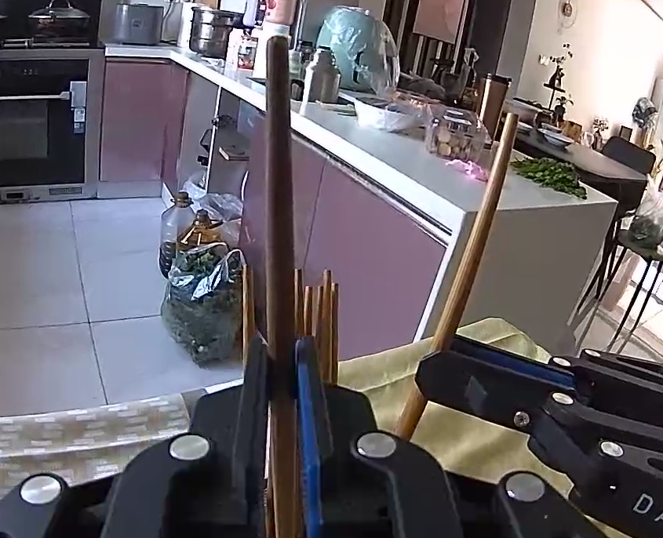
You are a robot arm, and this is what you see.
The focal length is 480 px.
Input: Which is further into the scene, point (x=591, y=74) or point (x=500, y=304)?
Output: Point (x=591, y=74)
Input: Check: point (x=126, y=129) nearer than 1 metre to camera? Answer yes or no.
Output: No
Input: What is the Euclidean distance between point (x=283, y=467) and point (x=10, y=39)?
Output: Around 2.48 metres
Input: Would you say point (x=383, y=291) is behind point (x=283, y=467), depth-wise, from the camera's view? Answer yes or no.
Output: Yes
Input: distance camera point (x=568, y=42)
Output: Around 4.23 metres
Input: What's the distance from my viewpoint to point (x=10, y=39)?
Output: Around 1.74 metres
